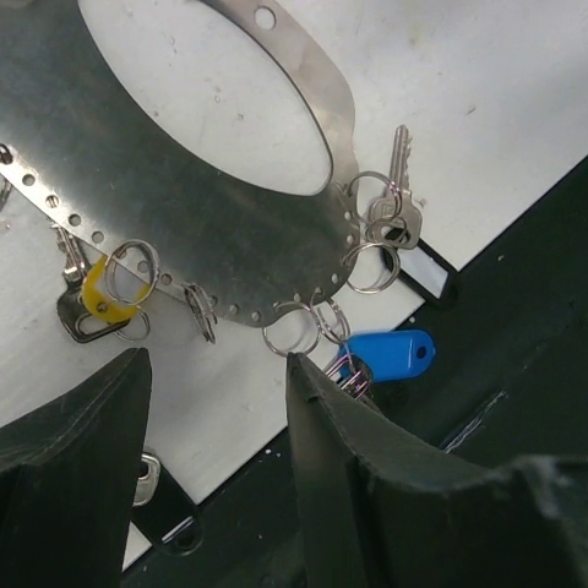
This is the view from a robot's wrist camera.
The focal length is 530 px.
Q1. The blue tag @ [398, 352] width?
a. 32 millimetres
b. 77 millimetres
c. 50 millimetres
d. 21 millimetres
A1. d.

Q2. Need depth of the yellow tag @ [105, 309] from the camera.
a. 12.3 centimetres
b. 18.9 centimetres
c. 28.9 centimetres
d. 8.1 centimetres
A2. b.

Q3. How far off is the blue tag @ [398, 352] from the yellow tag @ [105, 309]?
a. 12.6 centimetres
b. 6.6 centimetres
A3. a.

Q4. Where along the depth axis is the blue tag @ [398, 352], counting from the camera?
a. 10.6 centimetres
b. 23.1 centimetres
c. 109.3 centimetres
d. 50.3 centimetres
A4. b.

